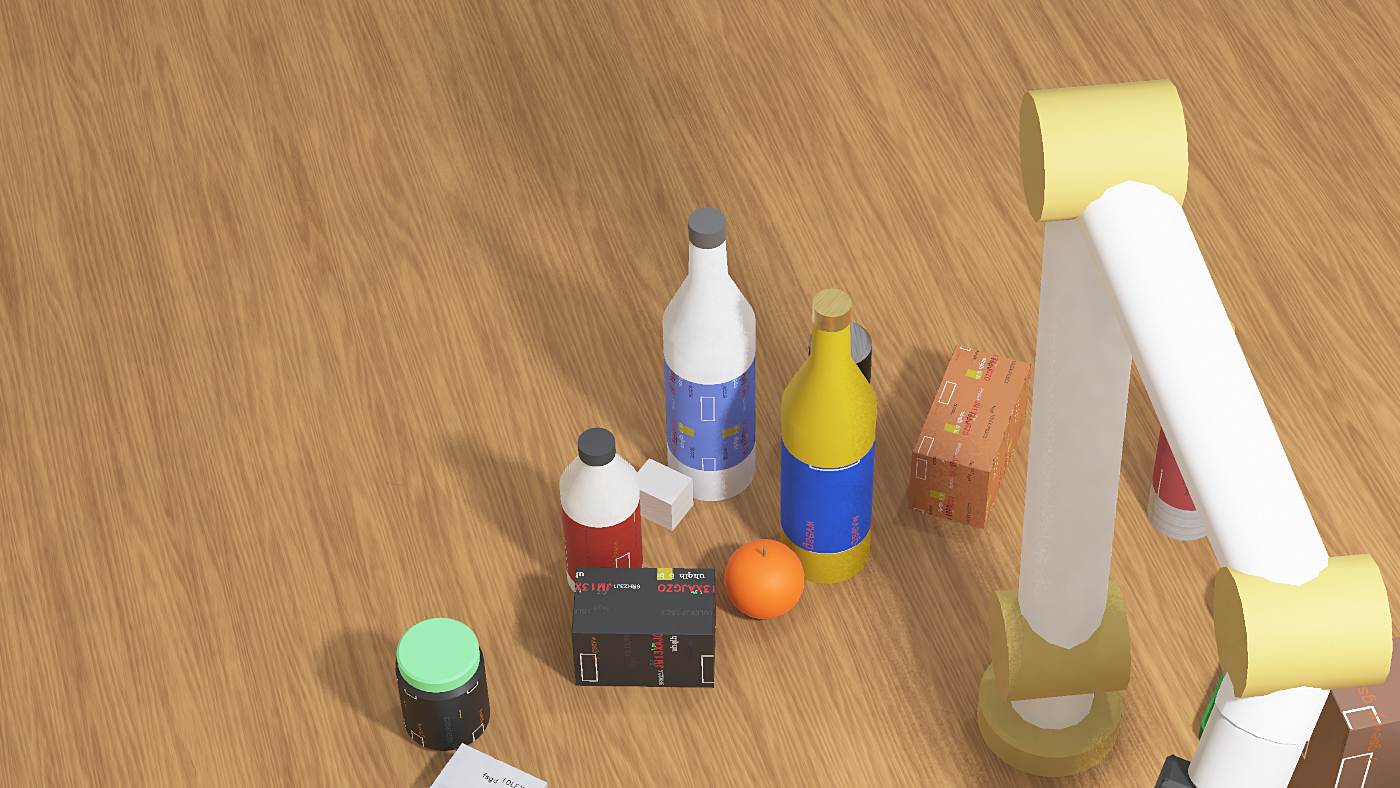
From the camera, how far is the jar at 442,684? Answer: The depth is 2.16 m.
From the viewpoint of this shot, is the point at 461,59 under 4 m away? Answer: Yes.
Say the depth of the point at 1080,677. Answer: About 2.13 m from the camera.
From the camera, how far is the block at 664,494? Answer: That's 2.36 m.
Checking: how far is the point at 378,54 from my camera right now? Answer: Close to 2.79 m.
